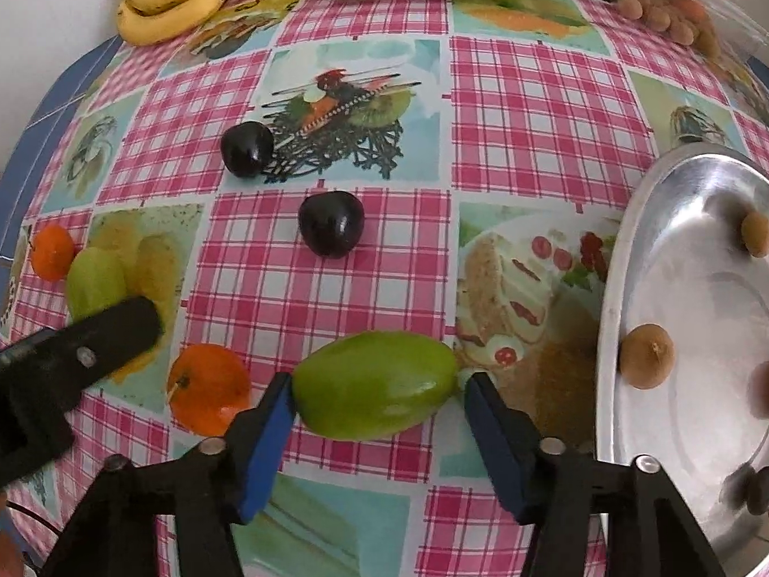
Starting at the tangerine near (209, 385) in the picture, which horizontal direction leads away from the green mango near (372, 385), left or right? left
After a 180-degree roll of the camera about its lens axis, is the tangerine near (209, 385) pictured to the right or left of the green mango? right
To crop the dark fruit near (331, 218) out of the photo while keeping the green mango, which edge should you trim from: top or bottom? top
